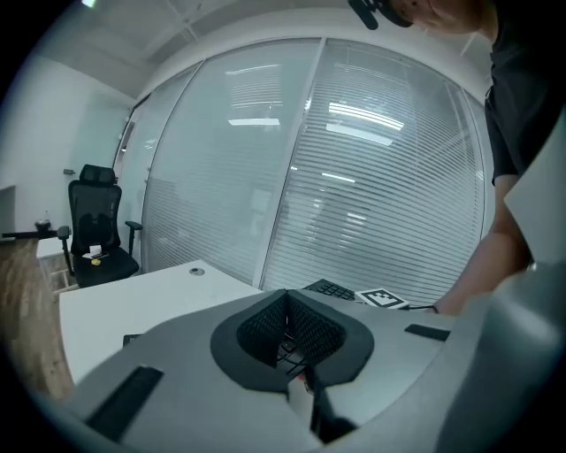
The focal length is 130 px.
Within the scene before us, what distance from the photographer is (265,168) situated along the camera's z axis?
19.97 inches

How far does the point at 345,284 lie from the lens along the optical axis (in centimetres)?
45.2

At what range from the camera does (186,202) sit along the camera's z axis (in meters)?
0.618

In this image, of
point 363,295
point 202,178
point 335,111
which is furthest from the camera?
point 202,178

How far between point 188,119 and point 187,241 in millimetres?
773

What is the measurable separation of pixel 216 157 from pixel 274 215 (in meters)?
0.415

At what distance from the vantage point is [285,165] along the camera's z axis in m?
0.483

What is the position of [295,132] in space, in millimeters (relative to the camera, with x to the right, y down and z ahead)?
(49, -380, 468)

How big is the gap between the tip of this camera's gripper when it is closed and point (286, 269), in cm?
40.9

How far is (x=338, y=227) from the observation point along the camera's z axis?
0.455 metres

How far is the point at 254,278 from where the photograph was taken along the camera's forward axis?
528 millimetres

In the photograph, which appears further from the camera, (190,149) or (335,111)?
(190,149)

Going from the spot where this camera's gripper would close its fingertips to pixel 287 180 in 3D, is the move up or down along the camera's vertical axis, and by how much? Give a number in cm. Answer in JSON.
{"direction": "up", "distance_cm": 22.8}

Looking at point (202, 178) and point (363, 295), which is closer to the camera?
point (363, 295)

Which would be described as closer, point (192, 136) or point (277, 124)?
point (277, 124)

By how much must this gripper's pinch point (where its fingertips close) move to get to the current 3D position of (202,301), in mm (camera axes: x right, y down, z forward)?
(-269, 185, 247)

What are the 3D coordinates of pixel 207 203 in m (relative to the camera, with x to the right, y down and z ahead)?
(-0.363, -0.114, 0.581)

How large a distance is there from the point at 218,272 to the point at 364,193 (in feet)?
2.258

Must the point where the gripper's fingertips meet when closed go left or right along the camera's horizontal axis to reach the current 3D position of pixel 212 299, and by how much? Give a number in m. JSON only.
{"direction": "left", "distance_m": 0.243}

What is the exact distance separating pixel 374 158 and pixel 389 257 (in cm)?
37.1

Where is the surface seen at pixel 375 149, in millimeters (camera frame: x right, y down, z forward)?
(352, -299, 410)

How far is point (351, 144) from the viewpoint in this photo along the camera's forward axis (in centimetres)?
43.0

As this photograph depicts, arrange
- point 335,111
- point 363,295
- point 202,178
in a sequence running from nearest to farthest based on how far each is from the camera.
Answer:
point 363,295
point 335,111
point 202,178

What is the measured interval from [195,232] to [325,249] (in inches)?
24.30

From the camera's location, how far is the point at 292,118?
472 mm

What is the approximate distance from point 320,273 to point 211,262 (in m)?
0.501

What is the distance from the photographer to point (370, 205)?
425 millimetres
